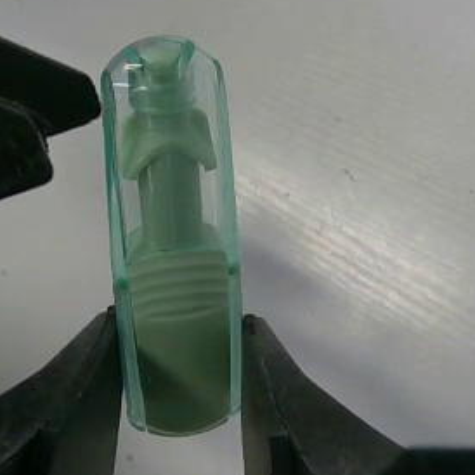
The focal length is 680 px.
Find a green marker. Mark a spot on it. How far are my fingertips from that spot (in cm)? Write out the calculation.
Where the fingertips would meet: at (181, 334), depth ≈ 14.9 cm
Green marker: at (167, 134), depth ≈ 11.0 cm
Ahead = object depth - fingertip depth = 11.0 - 14.9 = -3.9 cm
Right of the fingertips ≈ -0.1 cm
Down from the fingertips ≈ -3.7 cm
Straight-line distance = √(ahead² + right² + down²) = √((-3.9)² + (-0.1)² + (-3.7)²) = 5.4 cm
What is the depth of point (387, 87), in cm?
35.8
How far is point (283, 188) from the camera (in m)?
0.369
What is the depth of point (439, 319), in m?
0.330
